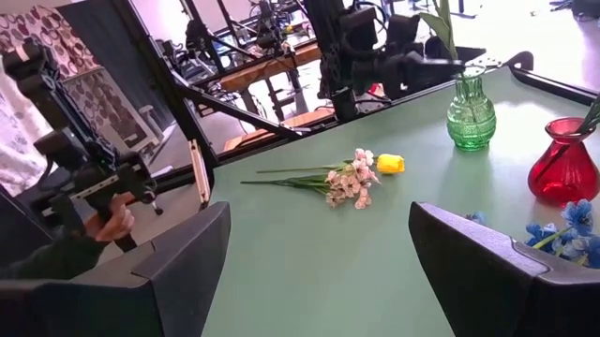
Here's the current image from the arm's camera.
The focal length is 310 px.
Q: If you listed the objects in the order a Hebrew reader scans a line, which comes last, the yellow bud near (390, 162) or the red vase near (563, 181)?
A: The yellow bud
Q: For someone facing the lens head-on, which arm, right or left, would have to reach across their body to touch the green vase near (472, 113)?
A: Right
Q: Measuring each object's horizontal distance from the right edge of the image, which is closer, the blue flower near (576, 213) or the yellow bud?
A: The blue flower
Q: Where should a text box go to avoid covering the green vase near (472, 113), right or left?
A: Left
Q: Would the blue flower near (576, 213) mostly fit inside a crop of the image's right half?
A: Yes
